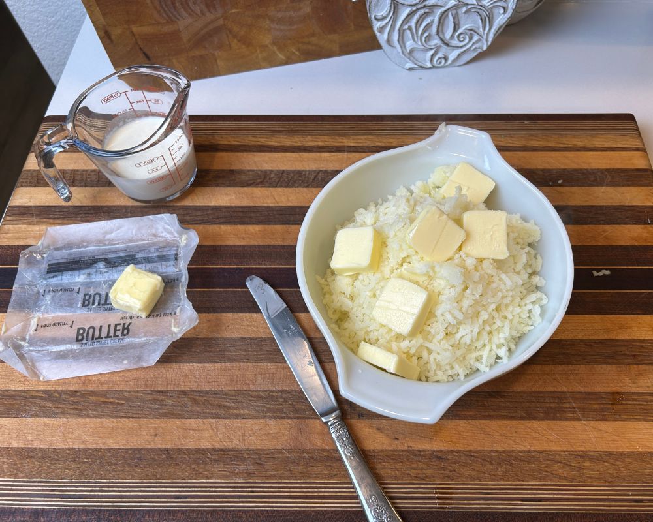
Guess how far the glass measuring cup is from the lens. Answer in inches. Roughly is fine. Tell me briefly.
Roughly 24 inches from the viewpoint.
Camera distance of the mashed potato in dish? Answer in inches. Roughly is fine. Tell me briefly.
About 20 inches.
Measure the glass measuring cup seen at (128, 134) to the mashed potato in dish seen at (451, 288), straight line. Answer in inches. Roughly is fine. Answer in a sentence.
It's about 12 inches.
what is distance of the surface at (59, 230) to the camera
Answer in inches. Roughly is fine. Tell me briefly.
Depth: 24 inches.
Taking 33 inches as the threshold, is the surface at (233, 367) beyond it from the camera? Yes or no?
no
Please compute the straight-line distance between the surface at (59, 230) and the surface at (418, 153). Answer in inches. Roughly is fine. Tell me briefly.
Just about 13 inches.
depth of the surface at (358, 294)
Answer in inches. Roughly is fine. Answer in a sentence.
It's 21 inches away.
